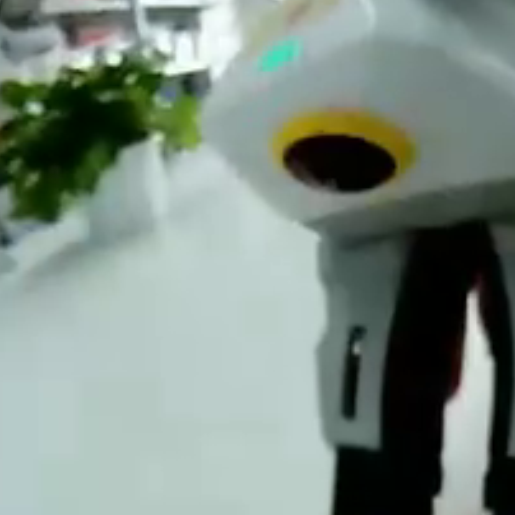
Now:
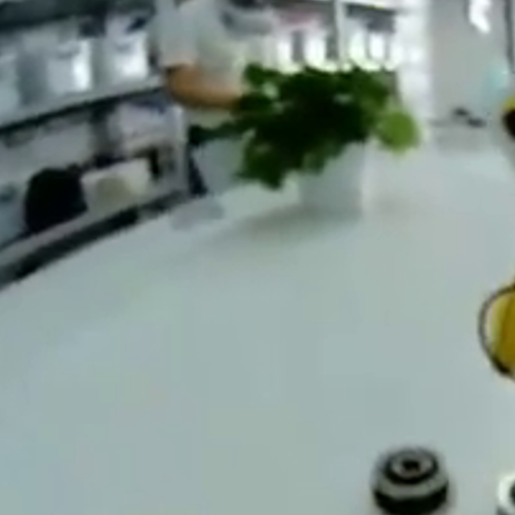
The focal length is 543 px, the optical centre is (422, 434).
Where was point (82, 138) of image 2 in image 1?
out of view
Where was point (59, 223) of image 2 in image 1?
out of view
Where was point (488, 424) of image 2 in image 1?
out of view
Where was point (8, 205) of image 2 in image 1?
out of view
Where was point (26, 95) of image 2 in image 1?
out of view
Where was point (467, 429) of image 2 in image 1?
out of view
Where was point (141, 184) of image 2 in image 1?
out of view
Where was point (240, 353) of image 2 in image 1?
out of view
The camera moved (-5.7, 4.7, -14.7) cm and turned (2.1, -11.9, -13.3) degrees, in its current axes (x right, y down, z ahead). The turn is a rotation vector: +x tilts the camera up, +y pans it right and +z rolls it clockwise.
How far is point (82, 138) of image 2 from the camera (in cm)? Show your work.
In image 1: out of view, so can't triangulate
Depth by eye ≈ 200.4 cm
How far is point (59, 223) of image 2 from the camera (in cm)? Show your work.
In image 1: out of view, so can't triangulate
Depth by eye ≈ 177.8 cm
